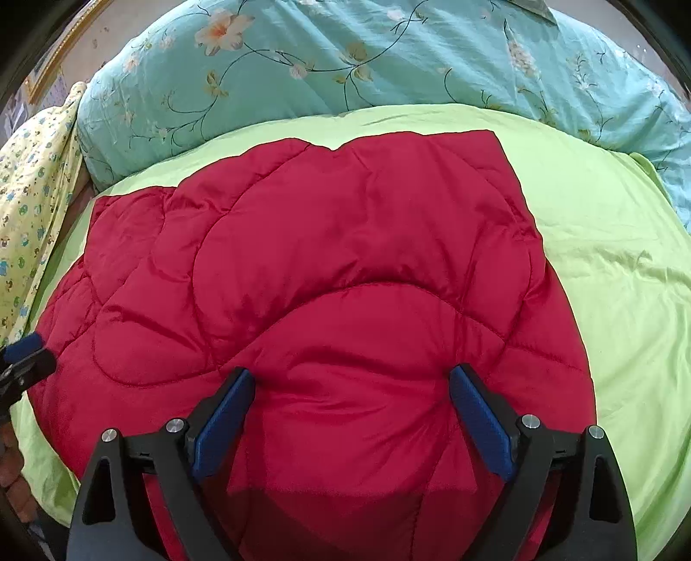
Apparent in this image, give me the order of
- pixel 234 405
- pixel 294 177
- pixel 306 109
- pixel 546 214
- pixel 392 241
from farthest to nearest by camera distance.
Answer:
1. pixel 306 109
2. pixel 546 214
3. pixel 294 177
4. pixel 392 241
5. pixel 234 405

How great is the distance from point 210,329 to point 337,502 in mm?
94

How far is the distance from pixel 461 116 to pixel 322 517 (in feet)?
1.604

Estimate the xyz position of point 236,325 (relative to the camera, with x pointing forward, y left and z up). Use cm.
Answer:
(11.2, 5.1, -1.4)

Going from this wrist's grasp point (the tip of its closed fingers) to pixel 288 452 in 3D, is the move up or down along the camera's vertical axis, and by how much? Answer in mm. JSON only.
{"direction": "down", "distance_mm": 26}

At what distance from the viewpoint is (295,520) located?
7.5 cm

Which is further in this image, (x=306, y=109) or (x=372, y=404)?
(x=306, y=109)

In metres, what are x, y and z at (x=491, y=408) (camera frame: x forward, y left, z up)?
(0.074, -0.047, -0.038)

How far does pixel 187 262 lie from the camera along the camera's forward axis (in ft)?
0.421

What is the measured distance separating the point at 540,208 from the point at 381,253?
22.8cm

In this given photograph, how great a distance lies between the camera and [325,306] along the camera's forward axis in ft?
0.372

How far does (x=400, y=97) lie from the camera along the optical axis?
35.3 cm

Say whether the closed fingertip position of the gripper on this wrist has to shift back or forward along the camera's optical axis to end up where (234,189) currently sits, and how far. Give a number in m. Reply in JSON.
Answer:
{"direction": "forward", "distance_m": 0.025}

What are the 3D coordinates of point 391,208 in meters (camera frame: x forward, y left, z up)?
(0.120, -0.020, 0.041)

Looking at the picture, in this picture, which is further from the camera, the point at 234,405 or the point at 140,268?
the point at 140,268

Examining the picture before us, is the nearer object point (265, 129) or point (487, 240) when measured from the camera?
point (487, 240)

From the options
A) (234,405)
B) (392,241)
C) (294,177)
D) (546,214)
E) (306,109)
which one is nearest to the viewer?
(234,405)

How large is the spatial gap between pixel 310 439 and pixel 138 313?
112mm

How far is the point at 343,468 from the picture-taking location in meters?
0.085

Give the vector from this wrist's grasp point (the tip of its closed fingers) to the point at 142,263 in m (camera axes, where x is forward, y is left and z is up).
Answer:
(0.004, 0.135, 0.057)

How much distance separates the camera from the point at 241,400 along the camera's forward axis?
9.2 centimetres

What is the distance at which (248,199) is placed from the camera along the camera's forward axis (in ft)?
0.466

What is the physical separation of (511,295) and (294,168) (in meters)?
0.143

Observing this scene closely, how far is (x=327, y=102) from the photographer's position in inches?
14.67

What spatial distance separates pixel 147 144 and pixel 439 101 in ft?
2.027

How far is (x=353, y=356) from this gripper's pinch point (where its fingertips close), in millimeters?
29

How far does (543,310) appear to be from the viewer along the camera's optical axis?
10.2 cm
